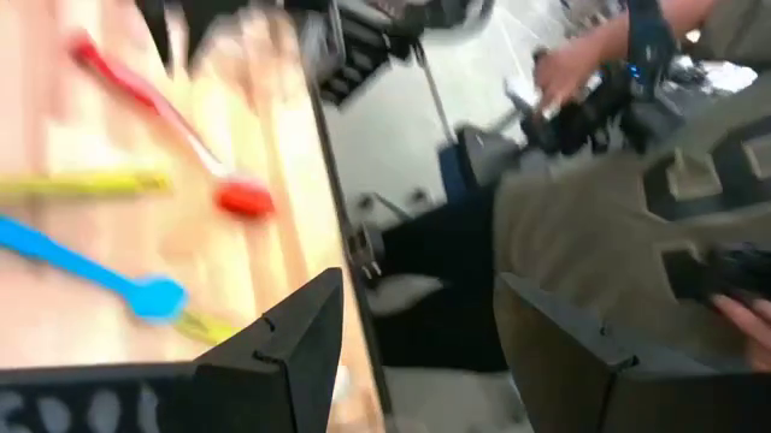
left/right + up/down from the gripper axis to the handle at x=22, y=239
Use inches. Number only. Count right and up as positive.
[-12.6, -2.8]
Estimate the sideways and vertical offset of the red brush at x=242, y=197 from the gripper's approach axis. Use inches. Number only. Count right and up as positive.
[-7.2, -3.0]
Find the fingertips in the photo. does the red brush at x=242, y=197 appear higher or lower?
higher
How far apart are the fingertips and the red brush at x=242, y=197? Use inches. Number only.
15.4
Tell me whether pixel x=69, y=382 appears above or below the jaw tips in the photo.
below
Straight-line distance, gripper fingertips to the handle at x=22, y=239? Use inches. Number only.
15.2
